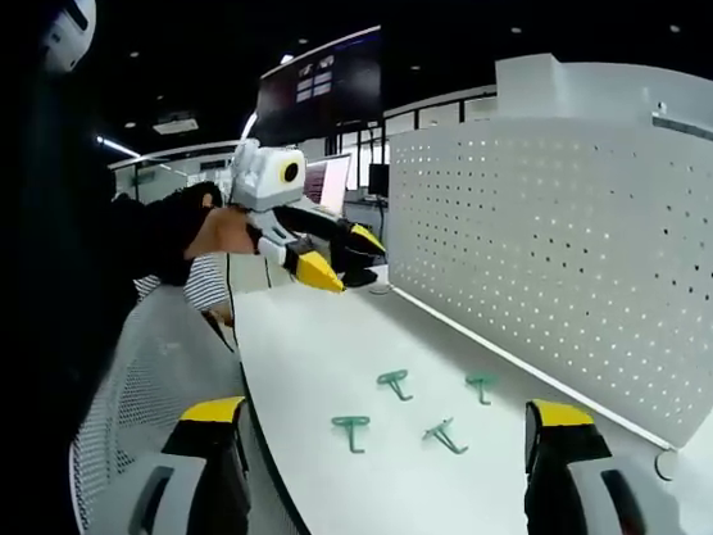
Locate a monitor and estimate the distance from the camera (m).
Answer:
(323, 182), 0.947 m

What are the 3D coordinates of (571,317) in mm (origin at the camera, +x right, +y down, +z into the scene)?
(278, 64, 269)

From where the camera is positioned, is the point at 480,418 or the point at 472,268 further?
the point at 472,268

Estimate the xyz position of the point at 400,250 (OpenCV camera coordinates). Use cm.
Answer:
(10.0, -3.8, 61.1)

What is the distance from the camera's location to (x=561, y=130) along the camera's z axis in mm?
235

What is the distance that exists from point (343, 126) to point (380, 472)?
817mm

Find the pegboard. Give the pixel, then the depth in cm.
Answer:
(573,257), 25.8 cm

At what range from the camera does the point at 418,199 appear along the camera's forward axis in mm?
522

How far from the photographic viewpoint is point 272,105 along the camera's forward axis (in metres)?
0.899

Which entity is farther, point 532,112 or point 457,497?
point 532,112

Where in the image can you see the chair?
[137,398]

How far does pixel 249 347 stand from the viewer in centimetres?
43.6

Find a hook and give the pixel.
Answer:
[350,429]

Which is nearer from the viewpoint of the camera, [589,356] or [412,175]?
[589,356]

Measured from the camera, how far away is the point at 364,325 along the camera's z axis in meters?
0.504

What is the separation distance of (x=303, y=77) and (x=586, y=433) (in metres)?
1.060

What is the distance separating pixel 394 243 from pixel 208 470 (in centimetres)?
60.2

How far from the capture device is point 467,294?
1.450 ft

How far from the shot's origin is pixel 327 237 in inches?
12.95

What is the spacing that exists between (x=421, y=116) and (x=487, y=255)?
4873mm

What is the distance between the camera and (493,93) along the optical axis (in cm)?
279.3
